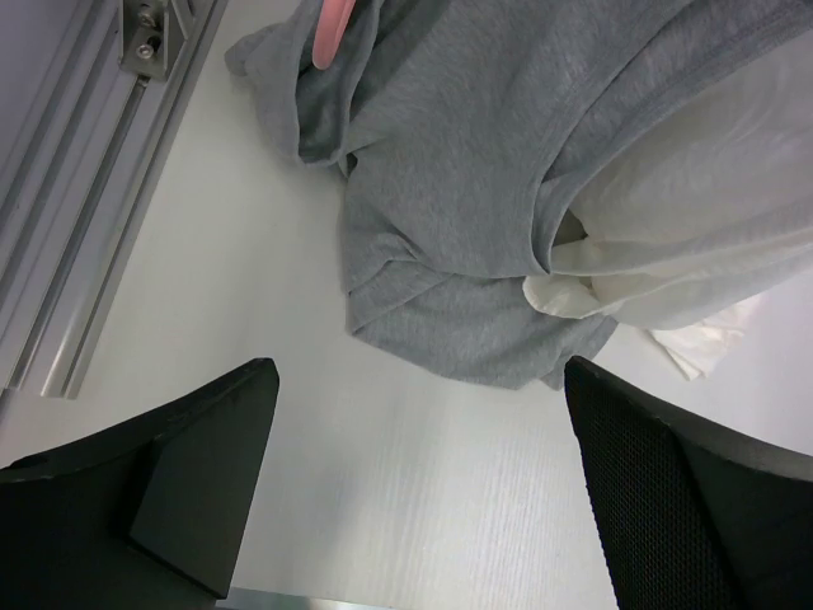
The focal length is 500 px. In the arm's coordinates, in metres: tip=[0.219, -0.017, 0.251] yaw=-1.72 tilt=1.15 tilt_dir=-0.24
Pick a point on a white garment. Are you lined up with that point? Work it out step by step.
White garment: pixel (695, 219)
Spot straight below the gripper: (352, 414)
Offset right in the image: about 0.156 m
Offset up in the image: about 0.089 m
Image right, in the arm's axes = (cos(yaw), sin(yaw)) = (cos(-1.72), sin(-1.72)) = (-0.149, -0.989)
Image up, in the arm's axes = (-sin(yaw), cos(yaw)) = (0.989, -0.149)
Move = offset right * image right + offset up * image up = 0.156 * (-0.149, -0.989) + 0.089 * (0.989, -0.149) = (0.065, -0.168) m
Target = tip + move = (0.219, -0.017) + (0.065, -0.168) = (0.284, -0.185) m
Length of the move = sqrt(0.065^2 + (-0.168)^2) = 0.180 m
Lined up (within 0.02 m)? 0.180 >= 0.02, so no
